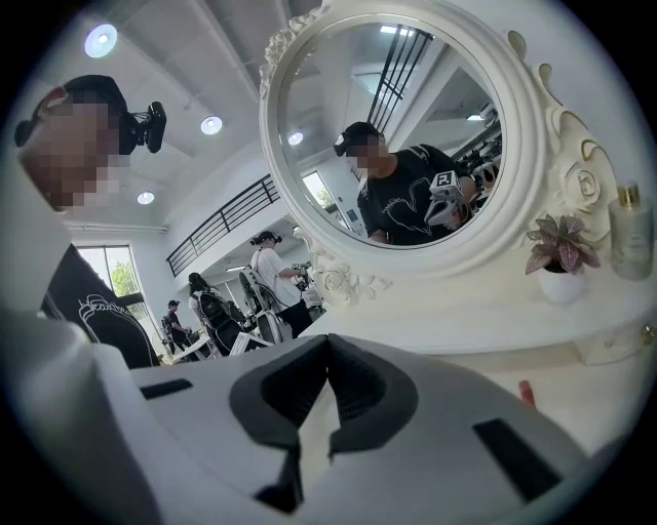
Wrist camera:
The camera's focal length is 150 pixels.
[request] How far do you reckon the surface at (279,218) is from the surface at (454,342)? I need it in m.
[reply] 4.01 m
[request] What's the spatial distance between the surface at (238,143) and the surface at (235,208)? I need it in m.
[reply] 2.09 m
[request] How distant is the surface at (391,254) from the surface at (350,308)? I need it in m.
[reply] 0.20 m
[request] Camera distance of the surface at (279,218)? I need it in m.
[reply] 3.74 m
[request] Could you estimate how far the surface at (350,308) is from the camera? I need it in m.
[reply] 0.40 m
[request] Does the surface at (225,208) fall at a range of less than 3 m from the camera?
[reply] no
